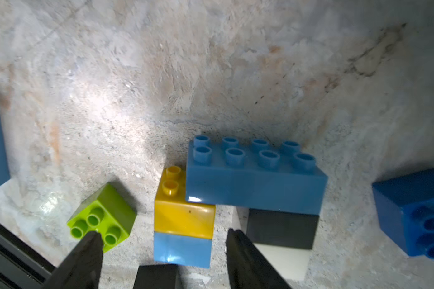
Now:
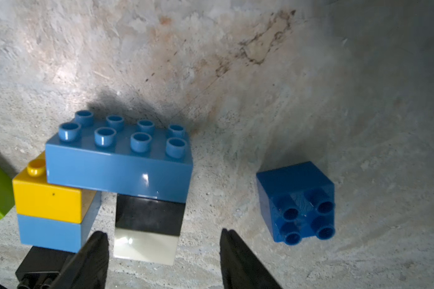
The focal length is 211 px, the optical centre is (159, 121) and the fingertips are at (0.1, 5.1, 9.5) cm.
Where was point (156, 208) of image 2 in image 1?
[288, 224]
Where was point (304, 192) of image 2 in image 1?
out of view
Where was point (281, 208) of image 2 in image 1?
[418, 218]
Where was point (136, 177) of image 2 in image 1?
[269, 191]
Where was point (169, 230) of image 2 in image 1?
[300, 244]
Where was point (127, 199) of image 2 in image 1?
[260, 213]
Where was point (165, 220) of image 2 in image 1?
[296, 233]
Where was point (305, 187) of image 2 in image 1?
out of view
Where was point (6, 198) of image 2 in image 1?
[126, 219]
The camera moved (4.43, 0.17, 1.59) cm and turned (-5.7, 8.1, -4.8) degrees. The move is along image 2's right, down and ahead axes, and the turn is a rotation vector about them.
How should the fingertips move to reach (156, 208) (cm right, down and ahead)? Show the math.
Same point in image 1: (288, 224)
Lens distortion: small
With the camera's turn undone = (288, 224) rotated by (5.7, -8.1, 4.8) degrees = (239, 201)
Disparity in x = 239 − 156 = 83 px
Pixels from centre = 239 − 159 = 80 px
Depth = (focal length × move right − pixels from centre × move ahead) ÷ disparity = (211 × 4.43 − 80 × 1.59) ÷ 83 = (934.73 − 127.2) ÷ 83 = 807.53 ÷ 83 = 9.7 cm
Right of the camera ≈ -0.2 cm
Down from the camera ≈ 3.8 cm
Offset = (right, down, depth) − fingertips = (-0.2, 3.8, 9.7) − (0.1, 5.1, 9.5) = (-0.3, -1.3, 0.2) cm
If I closed now, would that point be between the fingertips? maybe
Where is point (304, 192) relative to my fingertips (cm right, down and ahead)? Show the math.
Same point in image 1: out of view, so can't triangulate
Depth by eye ≈ 10.8 cm
Right of the camera ≈ 7.4 cm
Down from the camera ≈ 3.4 cm
Offset = (right, down, depth) − fingertips = (7.4, 3.4, 10.8) − (0.1, 5.1, 9.5) = (7.3, -1.7, 1.3) cm
If I closed now, would that point be between the fingertips? no
